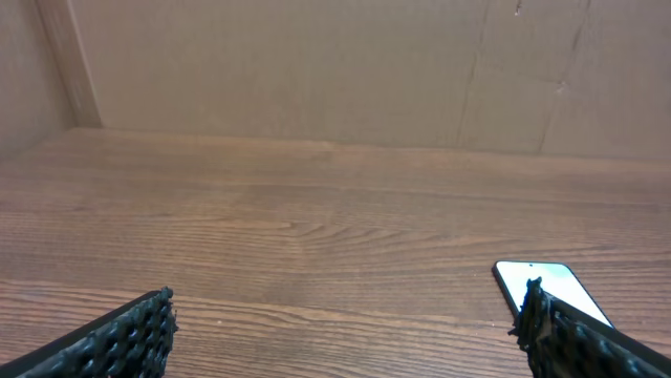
Which sits in front relative to the camera, the point at (49, 93) or the point at (95, 218)?
A) the point at (49, 93)
B) the point at (95, 218)
B

Looking at this photo, is the point at (74, 358) or the point at (575, 83) farther from where the picture was taken?
A) the point at (575, 83)
B) the point at (74, 358)
A

Tell me how far into the scene the point at (134, 40) sits, measured from the camera.
A) 1065 mm
B) 570 mm
B

Hey, which is nearer the camera, the point at (190, 358) or the point at (583, 345)?
A) the point at (190, 358)
B) the point at (583, 345)
B

Checking: how far is the point at (95, 218) from the point at (190, 358)?
A) 248 mm
B) 537 mm
A

